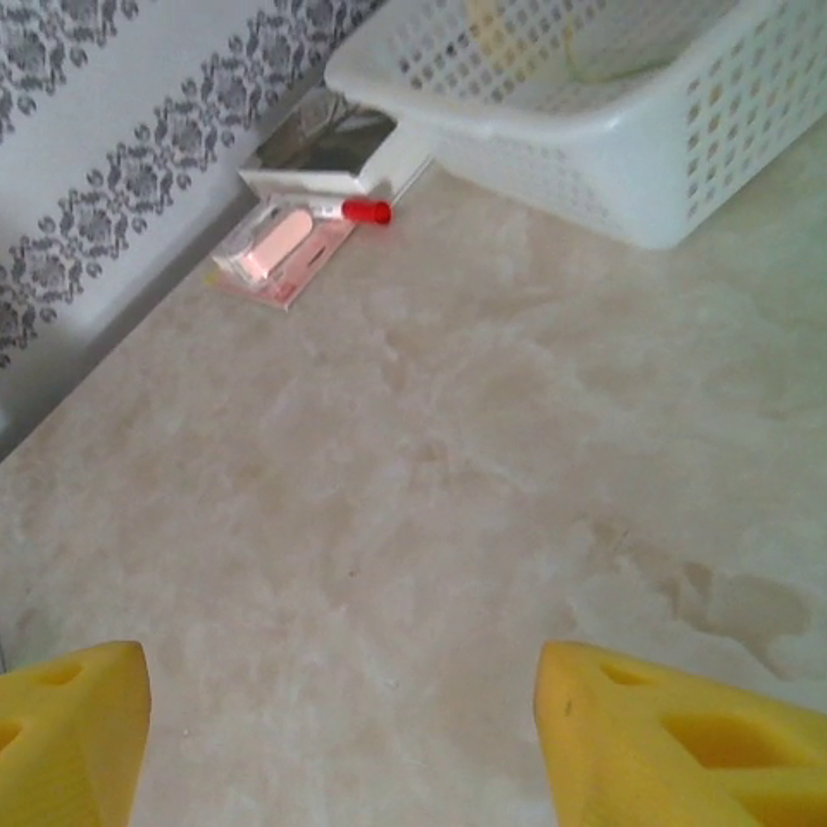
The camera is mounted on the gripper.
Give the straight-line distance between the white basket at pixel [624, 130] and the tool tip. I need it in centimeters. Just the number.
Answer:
22.0
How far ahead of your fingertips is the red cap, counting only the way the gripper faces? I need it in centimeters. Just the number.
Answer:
41.8
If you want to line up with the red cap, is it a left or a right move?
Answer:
right
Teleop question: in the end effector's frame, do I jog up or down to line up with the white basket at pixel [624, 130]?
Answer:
up
